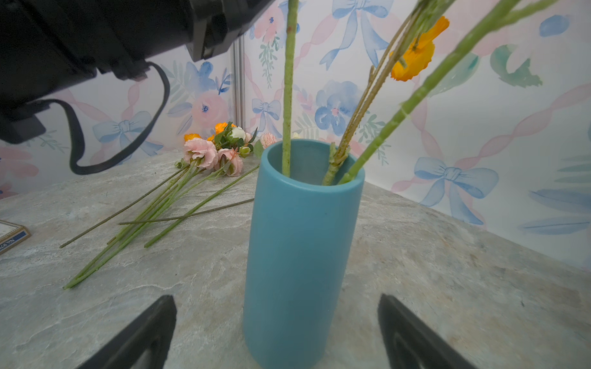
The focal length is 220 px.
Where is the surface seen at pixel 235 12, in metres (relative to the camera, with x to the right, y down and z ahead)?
(-0.030, -0.080, 0.105)

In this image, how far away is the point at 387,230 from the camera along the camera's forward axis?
0.440m

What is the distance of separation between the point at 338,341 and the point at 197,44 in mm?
308

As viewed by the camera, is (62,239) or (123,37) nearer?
(123,37)

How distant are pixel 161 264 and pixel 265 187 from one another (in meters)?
0.277

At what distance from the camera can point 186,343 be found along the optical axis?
0.774 ft

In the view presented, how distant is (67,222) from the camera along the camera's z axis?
0.353 metres

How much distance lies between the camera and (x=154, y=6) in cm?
9.5

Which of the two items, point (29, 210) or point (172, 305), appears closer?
point (172, 305)

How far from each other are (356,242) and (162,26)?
15.23 inches

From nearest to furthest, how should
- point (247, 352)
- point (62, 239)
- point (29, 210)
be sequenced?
point (247, 352) < point (62, 239) < point (29, 210)

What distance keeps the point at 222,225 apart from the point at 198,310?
0.491 feet

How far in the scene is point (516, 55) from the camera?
402 millimetres

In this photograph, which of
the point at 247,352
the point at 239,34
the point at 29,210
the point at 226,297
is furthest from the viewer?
the point at 29,210

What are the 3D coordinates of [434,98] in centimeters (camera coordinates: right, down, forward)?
(29.0, -16.9, 48.1)

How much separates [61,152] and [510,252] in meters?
0.967

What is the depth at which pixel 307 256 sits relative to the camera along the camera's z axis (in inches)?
5.67

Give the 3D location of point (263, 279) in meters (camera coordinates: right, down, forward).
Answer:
(-0.026, 0.069, 0.166)

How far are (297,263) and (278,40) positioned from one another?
2.244ft

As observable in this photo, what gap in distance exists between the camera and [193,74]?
657mm

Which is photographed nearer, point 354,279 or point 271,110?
point 354,279

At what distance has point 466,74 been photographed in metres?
0.443

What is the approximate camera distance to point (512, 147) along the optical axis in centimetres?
44.0
